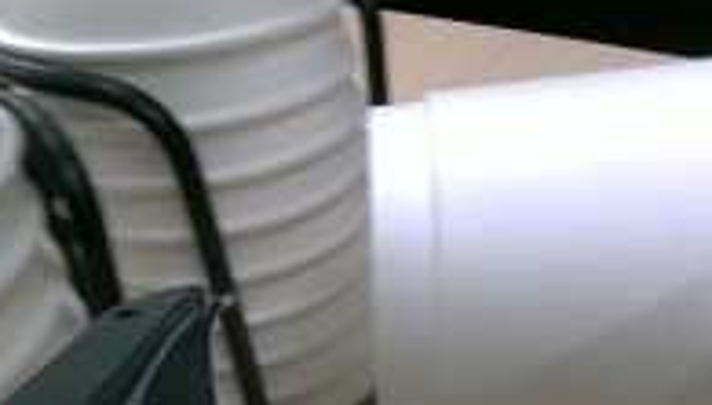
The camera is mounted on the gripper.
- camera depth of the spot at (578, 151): 13 centimetres
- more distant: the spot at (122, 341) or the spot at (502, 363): The spot at (502, 363)
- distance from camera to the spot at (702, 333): 12 centimetres
